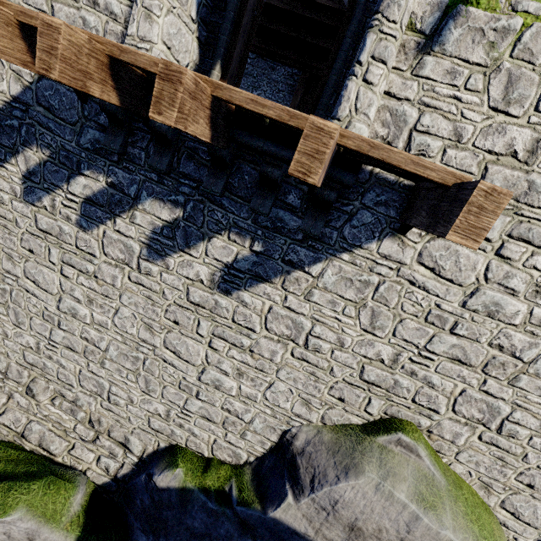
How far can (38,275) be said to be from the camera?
5871 millimetres

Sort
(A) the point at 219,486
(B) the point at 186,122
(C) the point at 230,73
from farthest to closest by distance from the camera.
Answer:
(A) the point at 219,486 → (C) the point at 230,73 → (B) the point at 186,122

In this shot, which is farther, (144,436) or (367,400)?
(144,436)

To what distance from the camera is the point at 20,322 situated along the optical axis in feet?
20.9

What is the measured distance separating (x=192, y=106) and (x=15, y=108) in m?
4.60

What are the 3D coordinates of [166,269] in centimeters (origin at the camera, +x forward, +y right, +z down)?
(515, -197, -2)

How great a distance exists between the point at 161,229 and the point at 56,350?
4236mm

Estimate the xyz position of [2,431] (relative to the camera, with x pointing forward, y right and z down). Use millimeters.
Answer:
(6887, -6833, 4100)

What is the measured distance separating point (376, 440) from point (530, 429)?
2.48 m

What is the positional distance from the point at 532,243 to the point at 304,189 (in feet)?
10.9

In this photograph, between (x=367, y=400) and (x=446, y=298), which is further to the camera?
(x=367, y=400)

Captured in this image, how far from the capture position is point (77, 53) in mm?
2838

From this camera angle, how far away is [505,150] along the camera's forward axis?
360 cm

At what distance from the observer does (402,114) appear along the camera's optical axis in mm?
3730

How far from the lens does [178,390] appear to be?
19.3 feet

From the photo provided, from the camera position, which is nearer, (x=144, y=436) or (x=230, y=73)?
(x=230, y=73)

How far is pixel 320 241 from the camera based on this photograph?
14.5 ft

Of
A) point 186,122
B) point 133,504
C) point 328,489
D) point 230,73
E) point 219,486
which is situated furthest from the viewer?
point 133,504

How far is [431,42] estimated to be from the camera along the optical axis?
3467mm

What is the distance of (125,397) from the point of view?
627 centimetres

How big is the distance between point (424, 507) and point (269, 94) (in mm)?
18885

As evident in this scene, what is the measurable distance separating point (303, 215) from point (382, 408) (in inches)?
149

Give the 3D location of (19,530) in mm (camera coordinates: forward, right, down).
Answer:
(5492, -5089, 5278)
